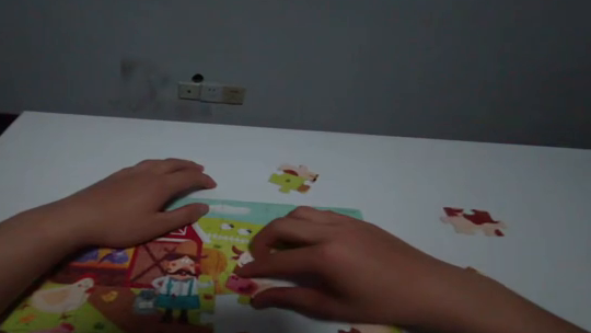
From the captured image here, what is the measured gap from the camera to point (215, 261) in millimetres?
287

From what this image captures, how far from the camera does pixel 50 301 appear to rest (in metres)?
0.21

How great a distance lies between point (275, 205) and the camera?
0.37 meters

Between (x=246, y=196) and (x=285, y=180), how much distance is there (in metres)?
0.06

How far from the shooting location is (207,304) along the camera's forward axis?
0.25 meters

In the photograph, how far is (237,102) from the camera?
1351 mm

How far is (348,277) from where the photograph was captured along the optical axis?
0.23 metres

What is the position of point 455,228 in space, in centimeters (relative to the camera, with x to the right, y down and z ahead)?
(16.8, 9.1, 40.4)

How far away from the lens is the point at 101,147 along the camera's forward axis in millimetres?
370

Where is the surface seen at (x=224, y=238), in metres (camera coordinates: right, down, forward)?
(-0.068, 0.090, 0.312)

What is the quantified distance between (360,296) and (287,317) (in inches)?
2.84

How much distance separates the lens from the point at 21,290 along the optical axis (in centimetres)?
20.1

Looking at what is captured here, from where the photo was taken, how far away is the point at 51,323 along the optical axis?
0.665 feet

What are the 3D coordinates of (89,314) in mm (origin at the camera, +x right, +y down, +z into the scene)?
(-157, 149, 215)

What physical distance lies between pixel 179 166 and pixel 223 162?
0.08 metres

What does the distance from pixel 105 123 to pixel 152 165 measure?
151 millimetres

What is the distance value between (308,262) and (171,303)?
12.1cm
